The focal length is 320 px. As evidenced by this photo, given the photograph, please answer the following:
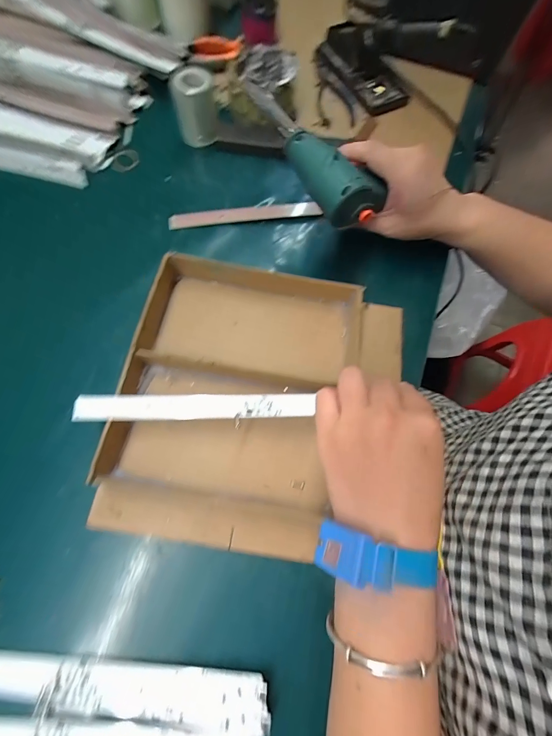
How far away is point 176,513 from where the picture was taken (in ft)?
0.884

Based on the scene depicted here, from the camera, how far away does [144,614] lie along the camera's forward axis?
248 millimetres

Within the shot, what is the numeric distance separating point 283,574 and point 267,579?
0.013 meters

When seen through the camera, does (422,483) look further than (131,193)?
No

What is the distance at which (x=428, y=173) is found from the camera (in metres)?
0.316

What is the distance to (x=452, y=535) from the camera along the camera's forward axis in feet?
0.674

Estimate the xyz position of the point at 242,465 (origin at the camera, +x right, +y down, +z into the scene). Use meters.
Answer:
(-0.030, 0.086, 0.286)

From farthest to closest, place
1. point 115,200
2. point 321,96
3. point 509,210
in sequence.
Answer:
point 321,96 > point 115,200 > point 509,210

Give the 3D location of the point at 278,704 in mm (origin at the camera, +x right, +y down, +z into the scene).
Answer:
(1, 239, 228)

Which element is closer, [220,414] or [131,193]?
[220,414]

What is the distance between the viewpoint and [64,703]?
0.224 meters

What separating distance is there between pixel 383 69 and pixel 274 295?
0.402 meters

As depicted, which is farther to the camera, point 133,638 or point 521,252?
point 521,252

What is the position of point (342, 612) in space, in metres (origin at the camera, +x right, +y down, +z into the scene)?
(0.040, 0.148, 0.195)

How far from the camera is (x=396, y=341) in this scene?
343 mm

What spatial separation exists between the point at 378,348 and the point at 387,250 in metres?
0.126

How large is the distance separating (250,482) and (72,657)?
176 millimetres

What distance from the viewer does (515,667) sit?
0.479 ft

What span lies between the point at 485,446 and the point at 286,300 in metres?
0.222

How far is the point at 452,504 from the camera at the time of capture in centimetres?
21.0

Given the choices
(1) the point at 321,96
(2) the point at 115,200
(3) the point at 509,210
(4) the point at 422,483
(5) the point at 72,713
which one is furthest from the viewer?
(1) the point at 321,96

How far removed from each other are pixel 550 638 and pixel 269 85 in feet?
1.833

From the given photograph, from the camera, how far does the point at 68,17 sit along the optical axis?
0.452m
